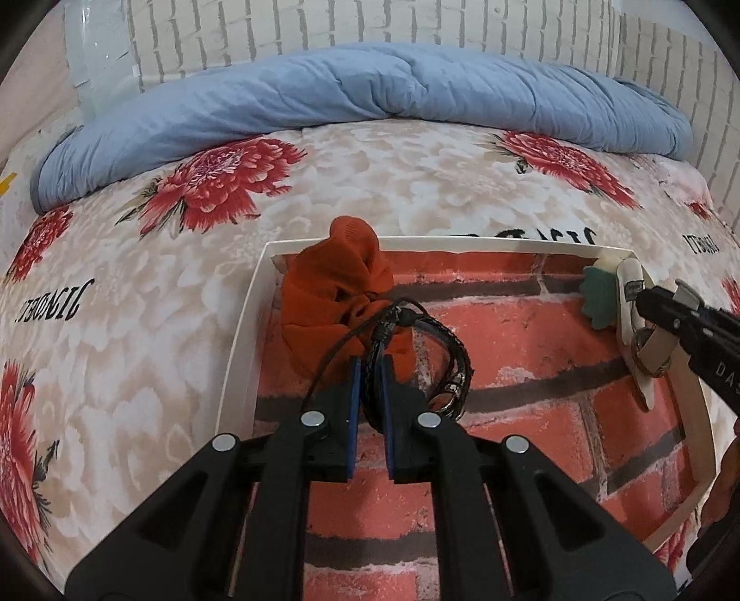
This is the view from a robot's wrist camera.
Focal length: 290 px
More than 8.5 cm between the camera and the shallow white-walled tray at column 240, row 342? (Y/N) Y
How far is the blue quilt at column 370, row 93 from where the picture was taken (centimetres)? 40.1 cm
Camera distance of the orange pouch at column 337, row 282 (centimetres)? 13.7 cm
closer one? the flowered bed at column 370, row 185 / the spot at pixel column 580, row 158 The flowered bed at column 370, row 185
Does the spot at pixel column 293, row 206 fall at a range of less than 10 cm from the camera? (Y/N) N
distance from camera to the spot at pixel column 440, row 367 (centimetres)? 16.1 cm
